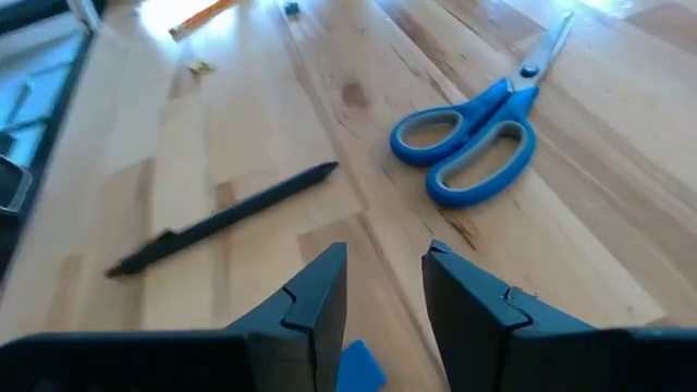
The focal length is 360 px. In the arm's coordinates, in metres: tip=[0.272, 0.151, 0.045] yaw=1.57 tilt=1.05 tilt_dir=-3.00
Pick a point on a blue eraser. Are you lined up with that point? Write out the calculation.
Blue eraser: at (358, 365)
Going straight down, the gripper lands at: (412, 321)
Error right in the picture ≈ -0.023 m
Error up in the picture ≈ -0.017 m
Picture right, in the arm's axes = (cos(yaw), sin(yaw)) = (cos(1.57), sin(1.57)) = (0.001, 1.000)
Picture up, in the arm's axes = (-sin(yaw), cos(yaw)) = (-1.000, 0.001)
Move = error right × picture right + error up × picture up = -0.023 × (0.001, 1.000) + (-0.017) × (-1.000, 0.001) = (0.017, -0.023) m
Target = tip + move = (0.272, 0.151) + (0.017, -0.023) = (0.289, 0.128) m
Length of the move = √(0.017² + (-0.023)²) = 0.029 m
Lined up (within 0.02 m)? 0.029 ≥ 0.02, so no
